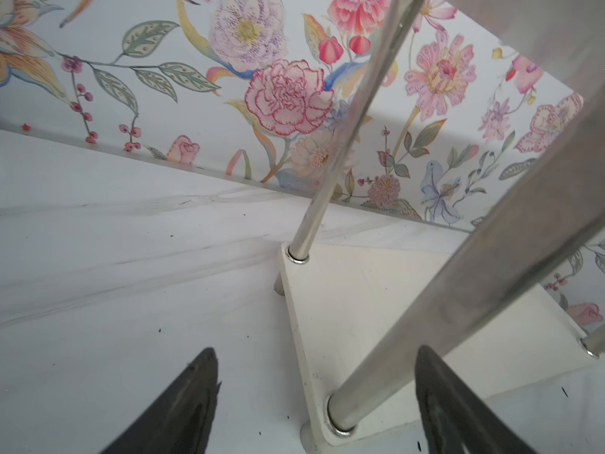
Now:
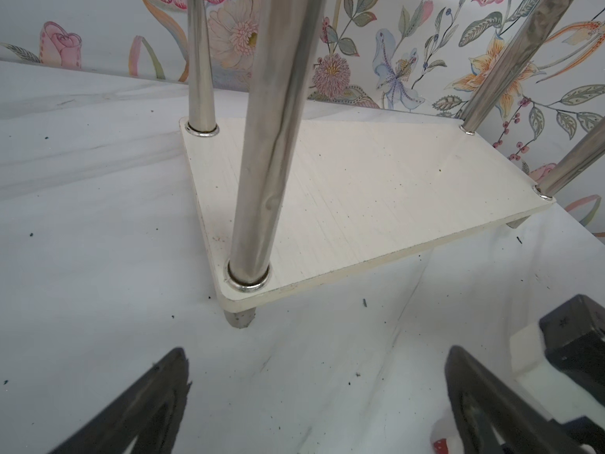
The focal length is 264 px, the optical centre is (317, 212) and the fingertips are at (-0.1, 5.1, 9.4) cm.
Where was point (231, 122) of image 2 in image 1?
[317, 249]
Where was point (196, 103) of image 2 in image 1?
[300, 240]
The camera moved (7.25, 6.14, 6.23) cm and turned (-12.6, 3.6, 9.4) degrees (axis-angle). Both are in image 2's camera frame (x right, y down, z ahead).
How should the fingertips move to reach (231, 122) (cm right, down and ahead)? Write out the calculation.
In image 1: (317, 249)
Lens distortion: small
Corrected for the turn = (317, 249) rotated by (12.6, -3.6, -9.4) degrees = (302, 192)
Disparity in x = 302 - 231 = 71 px
Pixels from centre = 302 - 317 = -15 px
Depth = (focal length · move right - pixels from centre · move ahead) / disparity = (264 · 7.25 - (-15) · 6.23) / 71 = (1914 - (-93.45)) / 71 = 2007.45 / 71 = 28.3 cm
Right of the camera ≈ -9.2 cm
Down from the camera ≈ -9.0 cm
From the fingertips = (right, down, depth) - fingertips = (-9.2, -9.0, 28.3) - (-0.1, 5.1, 9.4) = (-9.1, -14.1, 18.9) cm
Would the fingertips close on that exact spot? no
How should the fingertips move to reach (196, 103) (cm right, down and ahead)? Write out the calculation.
In image 1: (300, 240)
Lens distortion: small
Corrected for the turn = (300, 240) rotated by (12.6, -3.6, -9.4) degrees = (283, 186)
Disparity in x = 283 - 196 = 87 px
Pixels from centre = 283 - 317 = -34 px
Depth = (focal length · move right - pixels from centre · move ahead) / disparity = (264 · 7.25 - (-34) · 6.23) / 87 = (1914 - (-211.82)) / 87 = 2125.82 / 87 = 24.4 cm
Right of the camera ≈ -11.3 cm
Down from the camera ≈ -9.4 cm
From the fingertips = (right, down, depth) - fingertips = (-11.3, -9.4, 24.4) - (-0.1, 5.1, 9.4) = (-11.2, -14.5, 15.0) cm
Would the fingertips close on that exact spot? no
